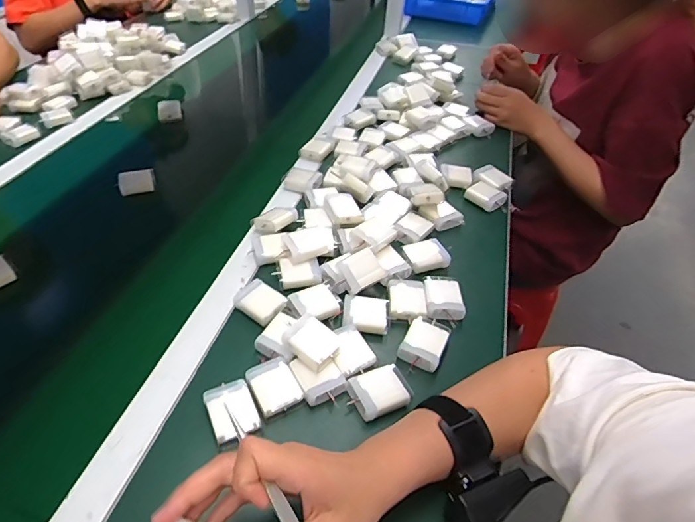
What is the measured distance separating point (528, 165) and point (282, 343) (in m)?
0.747

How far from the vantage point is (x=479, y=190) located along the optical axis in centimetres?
68.0

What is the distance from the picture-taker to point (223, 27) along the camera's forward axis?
4.077 feet

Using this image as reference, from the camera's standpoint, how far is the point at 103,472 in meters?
0.364

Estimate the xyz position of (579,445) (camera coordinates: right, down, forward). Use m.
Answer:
(0.156, 0.126, 0.316)

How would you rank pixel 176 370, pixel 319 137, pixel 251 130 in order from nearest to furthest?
pixel 176 370 → pixel 319 137 → pixel 251 130

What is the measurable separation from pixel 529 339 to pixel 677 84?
72.6 cm

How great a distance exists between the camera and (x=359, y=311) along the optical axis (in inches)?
19.48

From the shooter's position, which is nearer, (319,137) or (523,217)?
(319,137)

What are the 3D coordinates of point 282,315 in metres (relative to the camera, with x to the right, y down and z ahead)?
(-0.071, 0.059, 0.474)

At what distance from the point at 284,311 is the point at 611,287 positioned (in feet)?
5.563

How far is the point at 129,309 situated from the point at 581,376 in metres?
1.310

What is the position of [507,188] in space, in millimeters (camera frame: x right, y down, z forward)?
(241, -111, 699)

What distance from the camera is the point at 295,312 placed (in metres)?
0.481

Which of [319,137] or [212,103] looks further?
[212,103]

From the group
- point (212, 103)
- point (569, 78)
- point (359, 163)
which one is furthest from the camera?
point (212, 103)

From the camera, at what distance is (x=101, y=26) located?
91.7cm

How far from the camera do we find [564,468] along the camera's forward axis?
1.066 ft

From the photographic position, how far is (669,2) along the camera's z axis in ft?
2.394

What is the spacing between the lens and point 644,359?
1696mm

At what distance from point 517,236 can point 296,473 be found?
0.770 meters

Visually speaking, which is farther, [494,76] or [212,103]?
[212,103]

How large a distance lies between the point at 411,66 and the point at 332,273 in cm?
71.1
